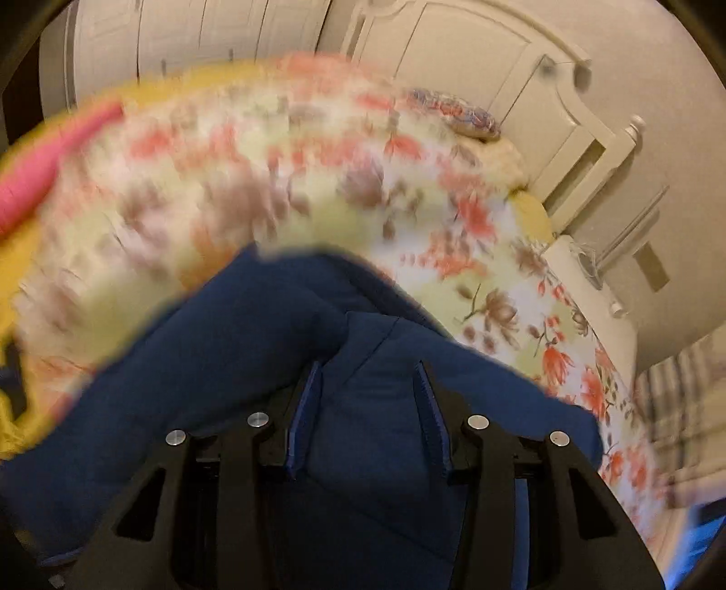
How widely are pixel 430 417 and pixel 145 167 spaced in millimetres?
329

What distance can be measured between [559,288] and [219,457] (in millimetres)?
428

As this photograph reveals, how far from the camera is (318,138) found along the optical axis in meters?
0.270

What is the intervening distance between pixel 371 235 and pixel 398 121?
20.0 cm

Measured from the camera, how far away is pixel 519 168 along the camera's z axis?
76.9cm

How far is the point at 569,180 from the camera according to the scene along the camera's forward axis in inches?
28.51

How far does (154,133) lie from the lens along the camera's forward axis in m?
0.225

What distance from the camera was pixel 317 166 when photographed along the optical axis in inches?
9.72

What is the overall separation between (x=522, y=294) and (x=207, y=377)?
0.330 metres

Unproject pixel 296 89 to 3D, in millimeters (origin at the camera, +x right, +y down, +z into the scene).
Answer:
(-107, -333, 339)

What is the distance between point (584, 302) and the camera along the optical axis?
1.994 feet

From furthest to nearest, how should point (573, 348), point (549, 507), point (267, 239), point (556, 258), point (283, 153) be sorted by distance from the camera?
point (556, 258) > point (573, 348) > point (283, 153) > point (267, 239) > point (549, 507)

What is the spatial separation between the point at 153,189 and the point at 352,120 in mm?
250

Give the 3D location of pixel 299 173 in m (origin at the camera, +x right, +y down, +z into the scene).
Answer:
(-0.060, -0.118, 0.235)

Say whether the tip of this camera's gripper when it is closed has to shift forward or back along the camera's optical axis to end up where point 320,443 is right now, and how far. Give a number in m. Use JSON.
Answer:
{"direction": "back", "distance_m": 0.032}

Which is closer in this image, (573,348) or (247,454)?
(247,454)

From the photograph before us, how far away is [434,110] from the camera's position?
665 millimetres

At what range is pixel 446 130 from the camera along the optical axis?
1.171 ft

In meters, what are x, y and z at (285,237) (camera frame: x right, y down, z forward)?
(-0.064, -0.051, 0.217)

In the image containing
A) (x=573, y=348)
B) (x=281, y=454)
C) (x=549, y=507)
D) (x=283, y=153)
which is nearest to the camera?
(x=549, y=507)

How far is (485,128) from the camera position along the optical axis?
0.699 m

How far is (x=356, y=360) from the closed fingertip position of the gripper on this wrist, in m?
0.012

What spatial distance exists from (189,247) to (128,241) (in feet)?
0.211

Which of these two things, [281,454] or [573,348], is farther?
[573,348]

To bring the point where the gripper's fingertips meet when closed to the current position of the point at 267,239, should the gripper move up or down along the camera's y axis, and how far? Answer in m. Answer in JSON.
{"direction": "up", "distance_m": 0.085}

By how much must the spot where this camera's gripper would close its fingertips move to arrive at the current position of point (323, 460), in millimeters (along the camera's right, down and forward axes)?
(-16, 23, -36)

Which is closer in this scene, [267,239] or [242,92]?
[267,239]
